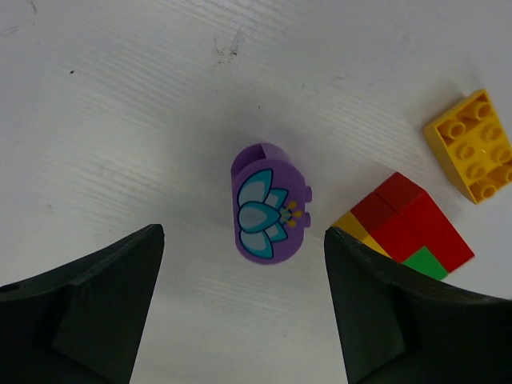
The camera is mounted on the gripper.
<question>Which way, leftward or rightward in the camera's view, must the yellow brick located at 466,139 be slid to knock into the purple lego located at 273,194?</question>
<answer>Leftward.</answer>
<question>Quick one: tapping the purple lego located at 273,194 to move it farther from the yellow brick located at 466,139. right or left side, as seen in the image?</question>
<answer>Right.</answer>
